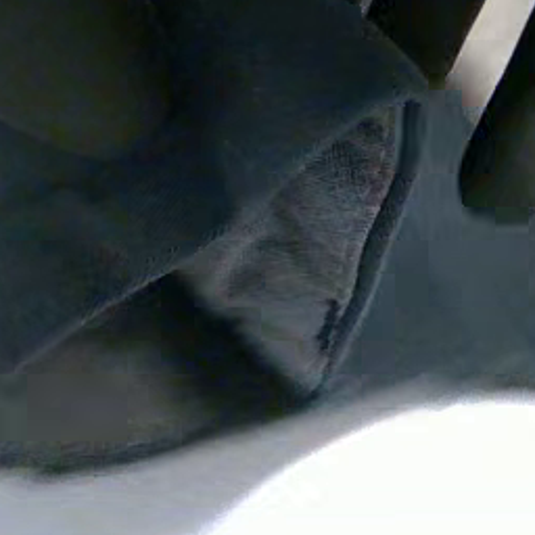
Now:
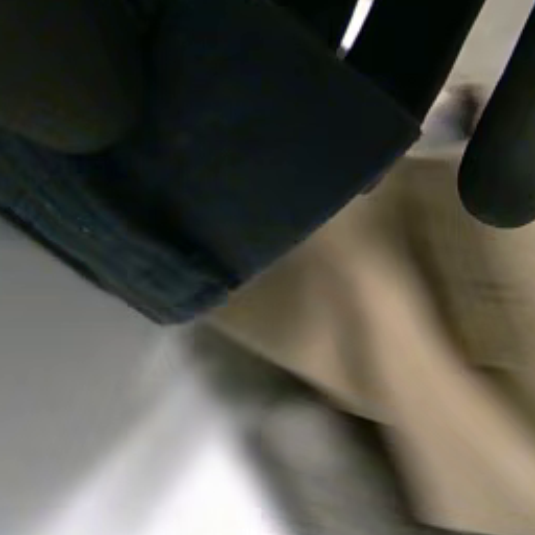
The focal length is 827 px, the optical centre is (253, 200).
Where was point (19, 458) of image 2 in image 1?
out of view
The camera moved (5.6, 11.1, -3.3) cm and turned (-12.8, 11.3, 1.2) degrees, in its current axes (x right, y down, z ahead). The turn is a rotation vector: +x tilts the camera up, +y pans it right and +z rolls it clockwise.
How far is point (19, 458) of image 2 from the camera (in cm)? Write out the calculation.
Match in image 1: out of view, so can't triangulate
Estimated depth: about 19.1 cm
